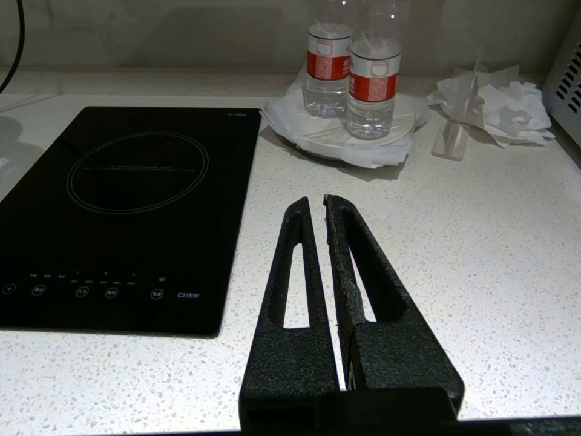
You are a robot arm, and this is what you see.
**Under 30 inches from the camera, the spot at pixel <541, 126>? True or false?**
True

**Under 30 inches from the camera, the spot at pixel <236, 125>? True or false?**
True

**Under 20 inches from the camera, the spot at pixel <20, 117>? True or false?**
False

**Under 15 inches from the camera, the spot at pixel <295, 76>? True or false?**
False

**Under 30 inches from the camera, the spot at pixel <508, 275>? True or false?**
True

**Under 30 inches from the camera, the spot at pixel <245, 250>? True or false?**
True

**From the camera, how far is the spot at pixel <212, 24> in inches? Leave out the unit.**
25.3

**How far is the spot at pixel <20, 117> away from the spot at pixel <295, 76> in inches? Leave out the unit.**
18.4

